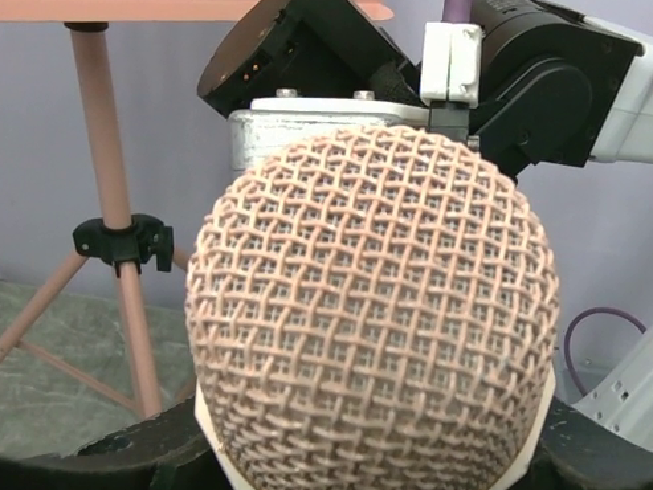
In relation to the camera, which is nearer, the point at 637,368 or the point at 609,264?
the point at 637,368

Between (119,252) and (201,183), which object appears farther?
(201,183)

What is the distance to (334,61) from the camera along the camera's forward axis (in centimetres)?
22.6

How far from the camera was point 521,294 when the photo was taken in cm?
6.4

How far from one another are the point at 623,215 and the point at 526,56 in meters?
0.50

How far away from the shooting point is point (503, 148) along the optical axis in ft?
0.75

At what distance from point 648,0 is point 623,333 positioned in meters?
0.42

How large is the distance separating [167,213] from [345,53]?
1.864 ft

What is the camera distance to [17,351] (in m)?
0.71

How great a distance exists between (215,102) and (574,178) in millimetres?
515

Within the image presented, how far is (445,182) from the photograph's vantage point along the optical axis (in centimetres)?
7.0

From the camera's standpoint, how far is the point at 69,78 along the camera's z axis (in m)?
0.68

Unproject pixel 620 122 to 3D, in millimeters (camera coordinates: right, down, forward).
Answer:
(133, -56, 245)

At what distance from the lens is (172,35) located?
0.64m

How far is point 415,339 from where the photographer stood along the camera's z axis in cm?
5.9

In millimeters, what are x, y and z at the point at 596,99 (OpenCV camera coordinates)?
(116, -63, 234)

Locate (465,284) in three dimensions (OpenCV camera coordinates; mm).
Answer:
(16, 4, 63)

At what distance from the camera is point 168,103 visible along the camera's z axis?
0.68m

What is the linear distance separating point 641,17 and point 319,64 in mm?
477

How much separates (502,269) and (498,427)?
0.02 m

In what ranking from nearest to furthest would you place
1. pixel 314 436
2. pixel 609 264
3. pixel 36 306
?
pixel 314 436
pixel 36 306
pixel 609 264

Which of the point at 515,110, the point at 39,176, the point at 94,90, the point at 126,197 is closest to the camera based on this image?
the point at 515,110

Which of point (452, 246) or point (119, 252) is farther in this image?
point (119, 252)
